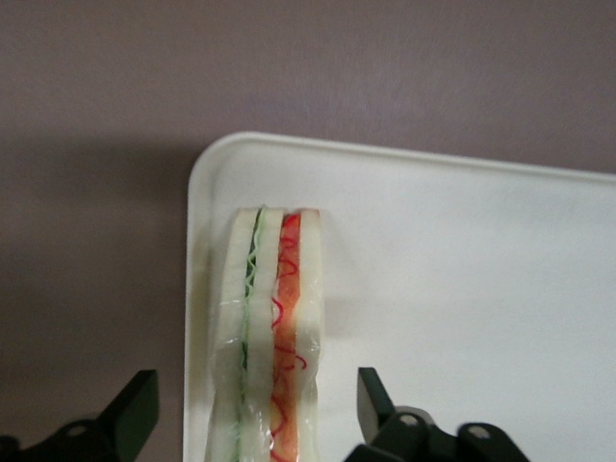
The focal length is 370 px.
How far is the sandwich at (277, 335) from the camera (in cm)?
16.4
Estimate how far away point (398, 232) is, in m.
0.229
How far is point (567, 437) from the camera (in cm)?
27.9
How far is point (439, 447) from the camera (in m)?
0.100
